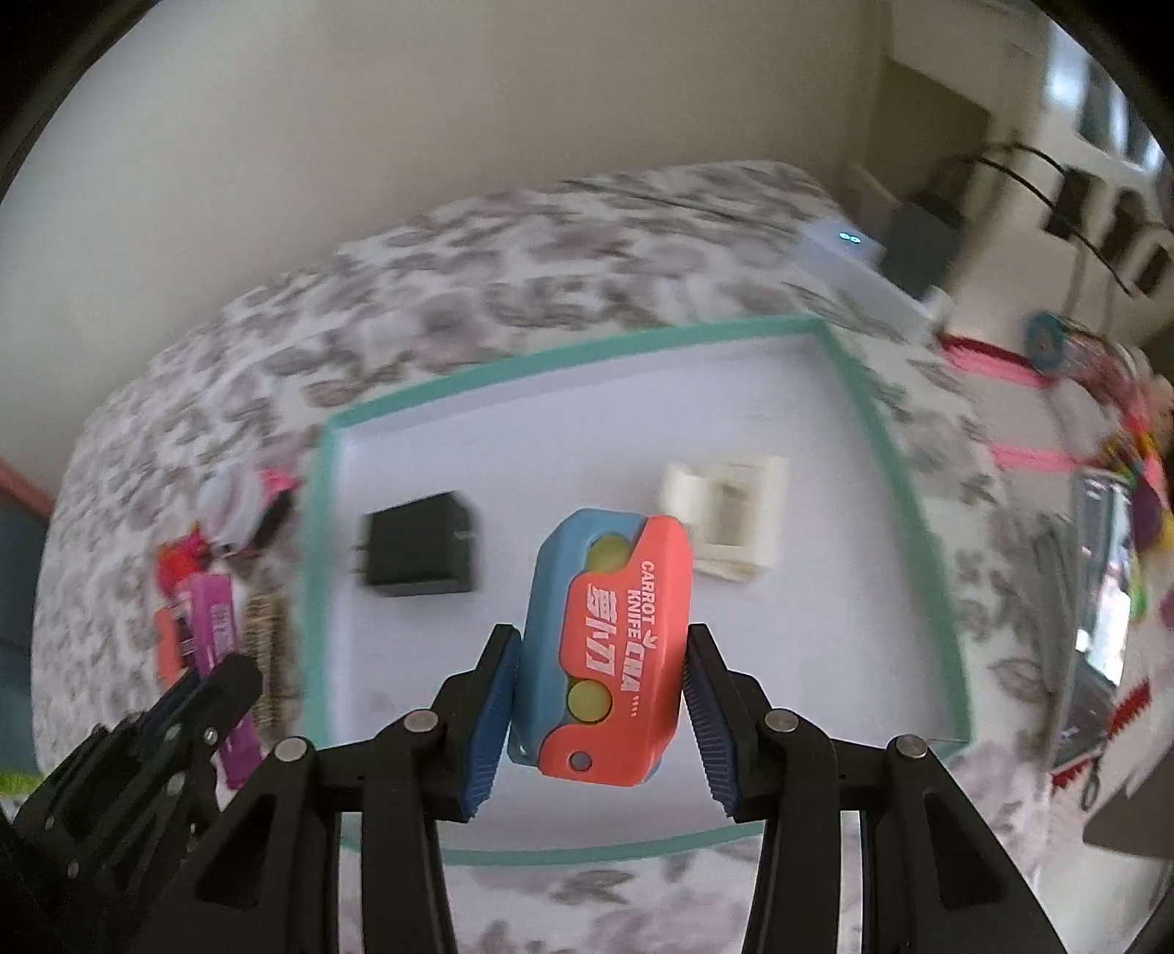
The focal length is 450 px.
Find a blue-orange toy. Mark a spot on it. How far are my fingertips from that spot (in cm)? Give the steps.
Where the fingertips would meet: pixel (598, 641), depth ≈ 12.9 cm
Blue-orange toy: pixel (596, 697), depth ≈ 10.0 cm
Forward = object depth − fingertip depth = 10.0 − 12.9 = -2.9 cm
Right of the fingertips ≈ -0.1 cm
Down from the fingertips ≈ 0.6 cm
Straight-line distance = √(forward² + right² + down²) = √((-2.9)² + (-0.1)² + 0.6²) = 3.0 cm
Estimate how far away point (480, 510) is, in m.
0.222
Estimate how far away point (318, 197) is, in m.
0.334
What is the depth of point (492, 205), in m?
0.343
